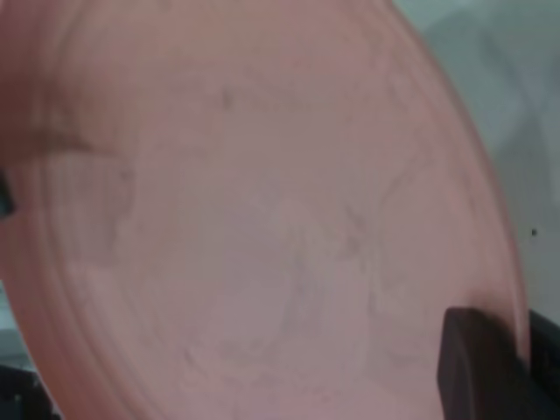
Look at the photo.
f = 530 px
<question>depth from camera for pixel (407, 294)
I need it in mm. Roughly is fine.</question>
<answer>It's about 133 mm away.</answer>
<question>How far back from the lens is pixel (547, 173) (mm)? Roughly is fine.</question>
<answer>172 mm or so.</answer>
<question>For this image, determine the depth of pixel (145, 166). I need it in mm. Roughly is fine.</question>
<answer>About 174 mm.</answer>
<question>how far is pixel (145, 166) from pixel (551, 33) in real life
I need it in mm. Roughly is fine.</question>
<answer>approx 138 mm</answer>
<question>Need to know how much deeper pixel (61, 180) is than pixel (481, 346). I need it in mm. Roughly is fine.</question>
<answer>Pixel (61, 180) is farther by 83 mm.</answer>
<question>Not the pixel distance, the real one: how far is pixel (531, 169) from pixel (547, 173) (mm)? Roughly is fine.</question>
<answer>Around 6 mm.</answer>
<question>what is distance of pixel (531, 169) to the camera
I need it in mm. Roughly is fine.</question>
<answer>177 mm, roughly.</answer>
